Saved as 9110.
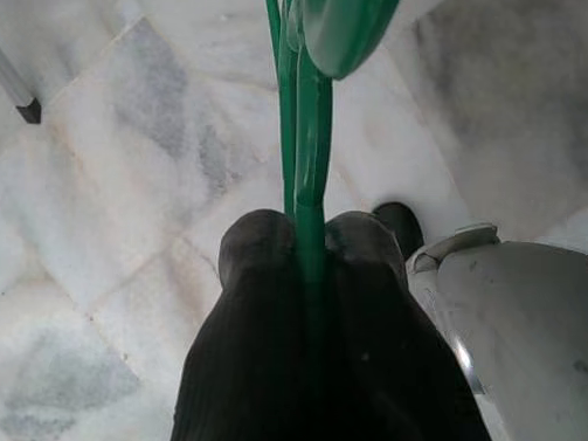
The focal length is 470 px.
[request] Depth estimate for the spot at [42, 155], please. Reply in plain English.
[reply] It's roughly 667 mm from the lens.
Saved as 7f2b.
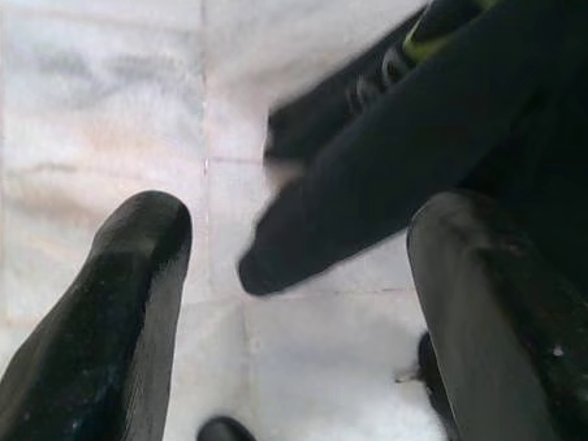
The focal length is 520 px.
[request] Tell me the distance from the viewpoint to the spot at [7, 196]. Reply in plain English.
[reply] Somewhere near 661 mm.
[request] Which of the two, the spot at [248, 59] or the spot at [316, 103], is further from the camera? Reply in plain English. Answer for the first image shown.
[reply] The spot at [248, 59] is further.
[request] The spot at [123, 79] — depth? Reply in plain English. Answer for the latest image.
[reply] I'd estimate 691 mm.
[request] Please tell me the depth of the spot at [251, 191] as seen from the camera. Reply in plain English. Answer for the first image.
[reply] It's about 631 mm away.
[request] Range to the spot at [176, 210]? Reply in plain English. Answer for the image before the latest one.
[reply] The spot at [176, 210] sits about 650 mm away.
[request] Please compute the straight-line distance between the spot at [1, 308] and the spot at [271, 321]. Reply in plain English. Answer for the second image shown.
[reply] ~345 mm
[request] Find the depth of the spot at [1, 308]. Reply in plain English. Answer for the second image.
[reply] I'd say 650 mm.
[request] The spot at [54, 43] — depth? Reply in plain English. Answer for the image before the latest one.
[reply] 637 mm, roughly.
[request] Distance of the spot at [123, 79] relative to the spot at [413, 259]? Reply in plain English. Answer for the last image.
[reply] approx 666 mm
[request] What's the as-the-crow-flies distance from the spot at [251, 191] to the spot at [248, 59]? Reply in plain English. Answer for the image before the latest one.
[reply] roughly 171 mm
